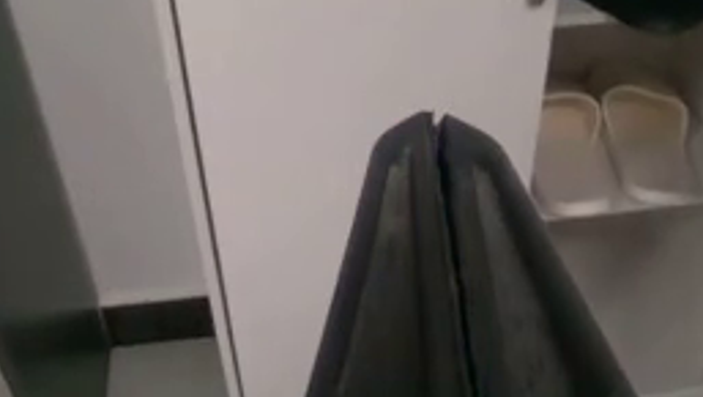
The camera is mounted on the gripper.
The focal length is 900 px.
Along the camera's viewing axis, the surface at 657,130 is 87.4 cm out.
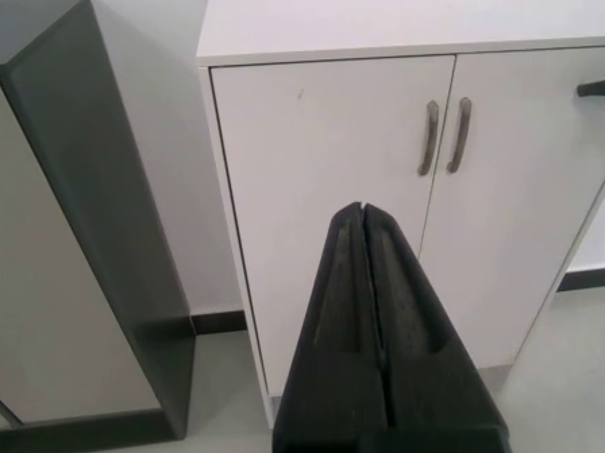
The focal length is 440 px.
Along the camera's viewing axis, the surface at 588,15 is 48.7 cm out.
